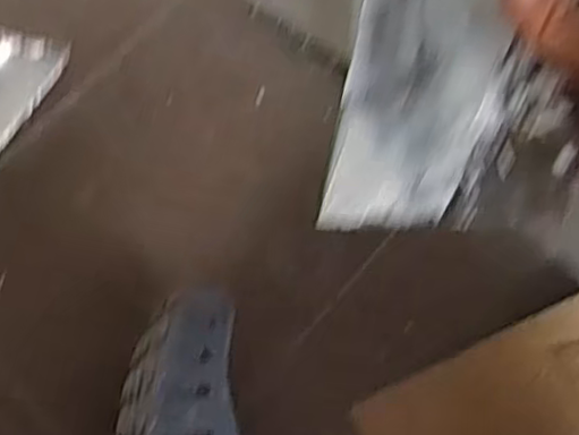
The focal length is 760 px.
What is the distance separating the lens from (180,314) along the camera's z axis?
498mm

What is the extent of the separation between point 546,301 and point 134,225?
1.137ft

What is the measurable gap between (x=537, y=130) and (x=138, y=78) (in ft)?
1.590

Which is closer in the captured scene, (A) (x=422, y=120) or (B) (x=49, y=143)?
(A) (x=422, y=120)

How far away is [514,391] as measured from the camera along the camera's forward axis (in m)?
0.602

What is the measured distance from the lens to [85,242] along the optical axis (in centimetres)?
65.7

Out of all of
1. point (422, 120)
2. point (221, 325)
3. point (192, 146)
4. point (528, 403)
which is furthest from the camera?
point (192, 146)

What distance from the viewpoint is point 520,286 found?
1.987 feet

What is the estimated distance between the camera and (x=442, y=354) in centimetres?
61.2

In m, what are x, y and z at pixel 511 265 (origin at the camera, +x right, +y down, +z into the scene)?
(0.178, 0.038, 0.608)

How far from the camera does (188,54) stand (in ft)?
2.317

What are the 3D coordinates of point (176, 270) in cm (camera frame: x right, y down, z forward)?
(-9.4, 4.3, 63.6)

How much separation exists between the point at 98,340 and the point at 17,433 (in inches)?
3.66

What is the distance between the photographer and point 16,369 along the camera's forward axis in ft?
2.073

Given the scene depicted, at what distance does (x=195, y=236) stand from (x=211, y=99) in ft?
0.430

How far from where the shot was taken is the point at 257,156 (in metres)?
0.649

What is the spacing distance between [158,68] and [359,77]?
0.419 metres

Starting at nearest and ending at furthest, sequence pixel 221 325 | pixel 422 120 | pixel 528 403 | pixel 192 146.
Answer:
pixel 422 120 < pixel 221 325 < pixel 528 403 < pixel 192 146

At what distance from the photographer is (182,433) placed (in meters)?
0.479

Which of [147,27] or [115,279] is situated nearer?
[115,279]

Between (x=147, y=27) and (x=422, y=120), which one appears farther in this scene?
(x=147, y=27)

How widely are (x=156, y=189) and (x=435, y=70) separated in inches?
15.72

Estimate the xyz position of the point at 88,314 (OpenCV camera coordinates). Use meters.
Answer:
(-0.167, 0.080, 0.639)
